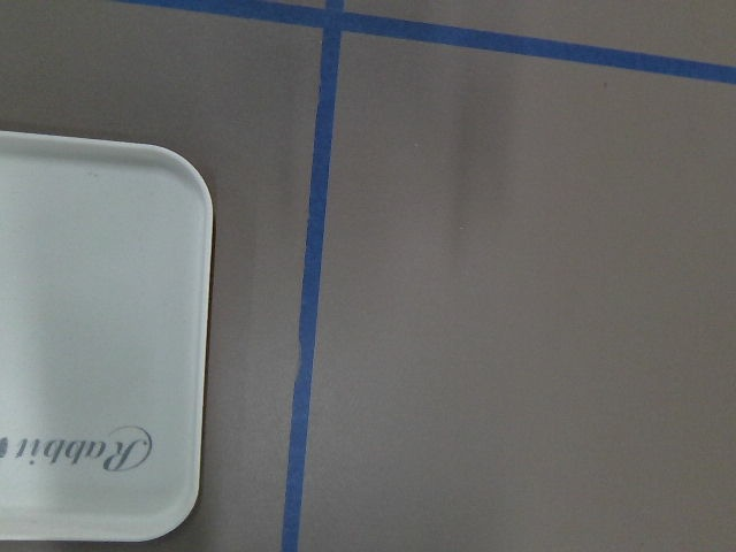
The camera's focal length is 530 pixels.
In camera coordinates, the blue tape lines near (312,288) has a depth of 0.31m.
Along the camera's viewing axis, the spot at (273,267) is 0.31m out.
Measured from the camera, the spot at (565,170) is 0.32m away.
